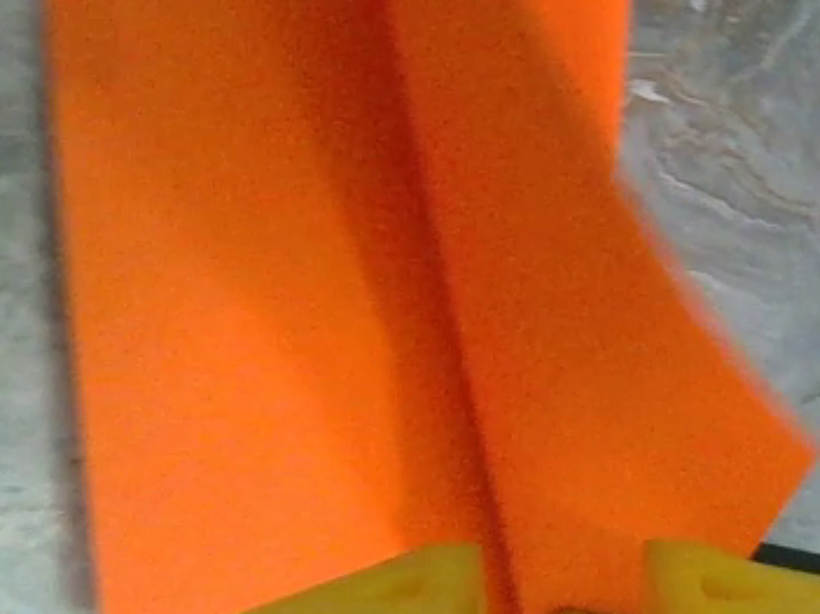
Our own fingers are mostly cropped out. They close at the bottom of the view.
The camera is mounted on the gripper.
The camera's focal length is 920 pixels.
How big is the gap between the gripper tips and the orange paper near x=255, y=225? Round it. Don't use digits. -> three inches
